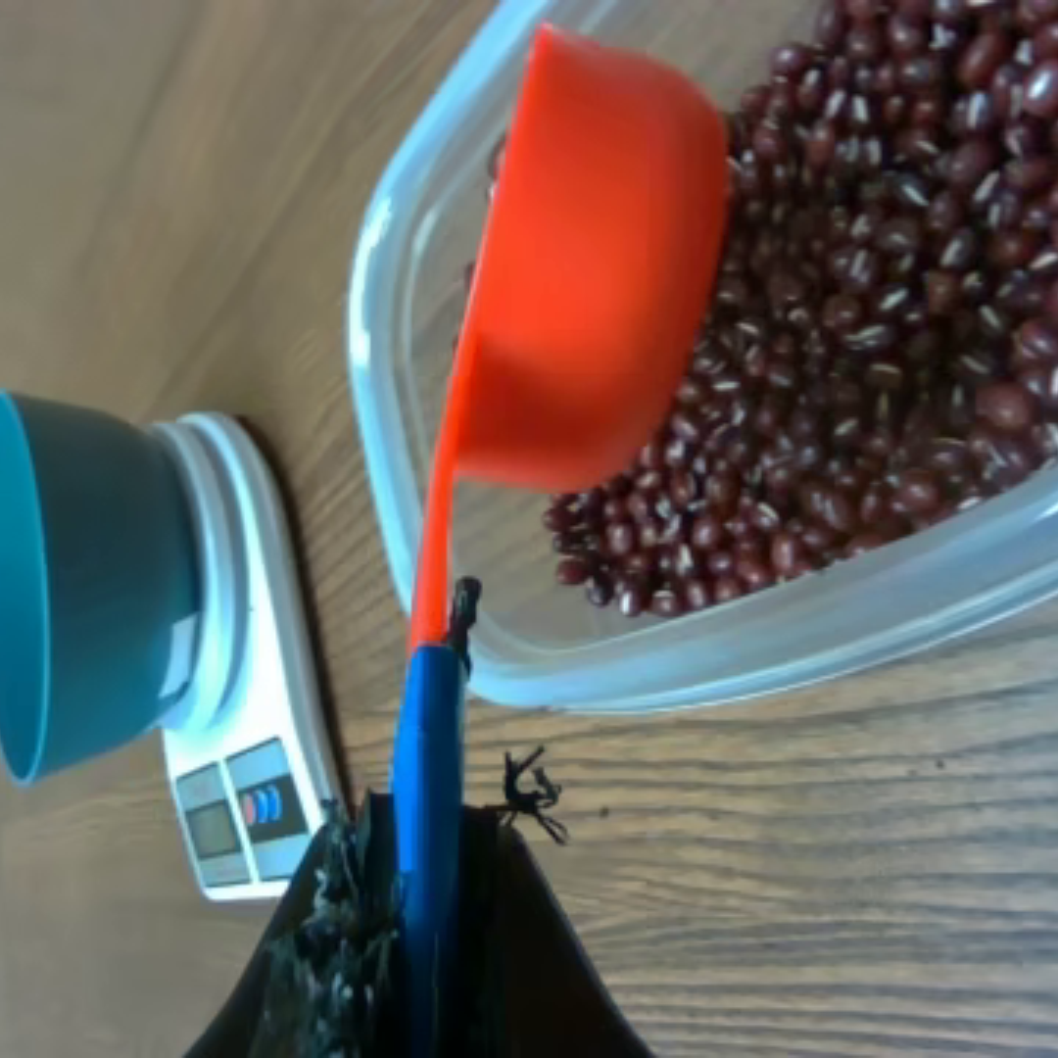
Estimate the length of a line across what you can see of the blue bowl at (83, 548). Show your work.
Real span ≈ 14.0 cm
Edge pixels: (85, 409), (85, 759)
Span in the image = 759 − 409 = 350 px
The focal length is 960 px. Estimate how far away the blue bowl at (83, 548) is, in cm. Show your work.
Distance from the camera = focal length × real span ÷ span in the image = 960 × 14.0 ÷ 350 = 38.4 cm
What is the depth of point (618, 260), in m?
0.13
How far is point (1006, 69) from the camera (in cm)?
14.1
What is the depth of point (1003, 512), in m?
0.10
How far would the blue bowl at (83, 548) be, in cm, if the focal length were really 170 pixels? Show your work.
Distance from the camera = focal length × real span ÷ span in the image = 170 × 14.0 ÷ 350 = 6.8 cm
